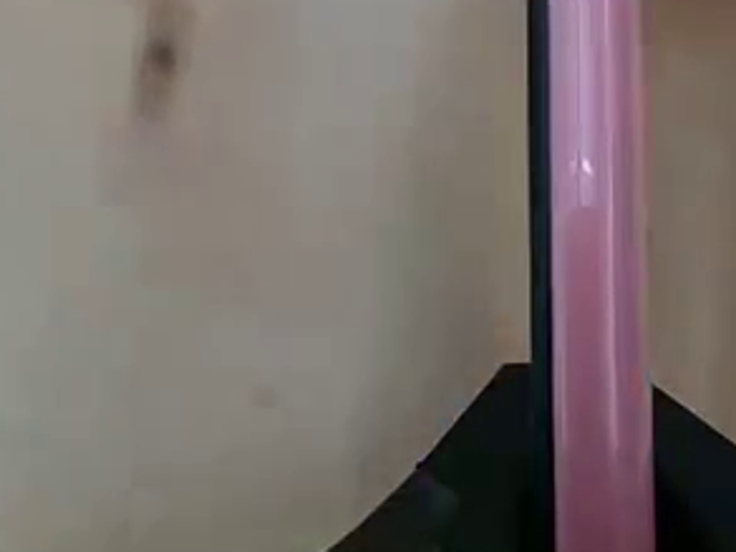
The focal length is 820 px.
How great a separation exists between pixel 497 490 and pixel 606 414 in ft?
0.043

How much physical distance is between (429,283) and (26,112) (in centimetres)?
7.4

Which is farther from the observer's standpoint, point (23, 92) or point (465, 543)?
point (23, 92)

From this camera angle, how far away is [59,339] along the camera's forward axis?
0.451 feet

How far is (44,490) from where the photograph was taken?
0.432ft

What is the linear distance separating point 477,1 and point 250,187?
0.184ft

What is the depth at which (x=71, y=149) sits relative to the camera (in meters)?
0.145

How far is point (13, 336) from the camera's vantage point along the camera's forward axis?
0.138 metres

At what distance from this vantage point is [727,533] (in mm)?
59

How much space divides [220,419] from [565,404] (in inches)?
3.25

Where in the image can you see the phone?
(586, 230)

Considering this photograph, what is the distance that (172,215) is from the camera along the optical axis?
14.3 cm

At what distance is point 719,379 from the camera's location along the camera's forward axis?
13.6 cm

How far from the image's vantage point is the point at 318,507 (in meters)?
0.131

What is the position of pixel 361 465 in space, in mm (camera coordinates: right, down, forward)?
(-1, 30, 132)

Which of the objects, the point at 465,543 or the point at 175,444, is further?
the point at 175,444

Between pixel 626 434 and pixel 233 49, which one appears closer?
pixel 626 434

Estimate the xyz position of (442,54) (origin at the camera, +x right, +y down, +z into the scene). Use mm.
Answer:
(14, -41, 151)
